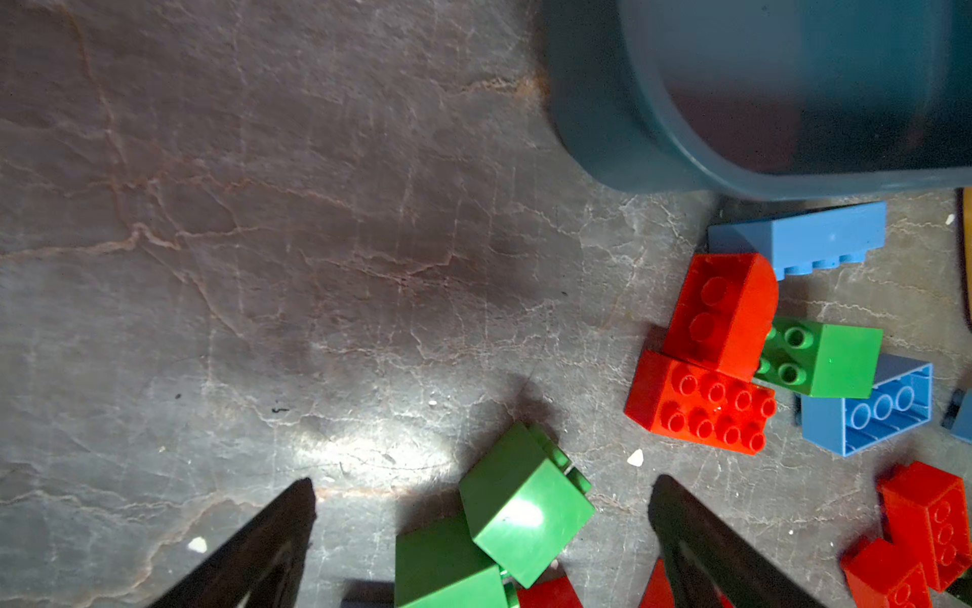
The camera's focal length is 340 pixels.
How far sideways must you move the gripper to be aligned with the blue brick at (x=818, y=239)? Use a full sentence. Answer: The horizontal offset in the image from the tool tip to the blue brick at (x=818, y=239) is 145 millimetres right.
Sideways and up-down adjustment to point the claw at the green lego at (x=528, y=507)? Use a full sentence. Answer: To line the gripper up with the green lego at (x=528, y=507), it should move 18 millimetres right and 33 millimetres down.
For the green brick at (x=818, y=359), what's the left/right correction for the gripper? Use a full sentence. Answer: Compared with the fingertips, the green brick at (x=818, y=359) sits off to the side by 153 millimetres right.
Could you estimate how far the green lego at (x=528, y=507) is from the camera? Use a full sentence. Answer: The camera sees the green lego at (x=528, y=507) at a depth of 126 millimetres.
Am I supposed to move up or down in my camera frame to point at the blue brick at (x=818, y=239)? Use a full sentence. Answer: Pointing the TCP at the blue brick at (x=818, y=239) means moving it in the image up.
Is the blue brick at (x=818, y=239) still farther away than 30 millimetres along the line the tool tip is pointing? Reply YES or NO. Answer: YES
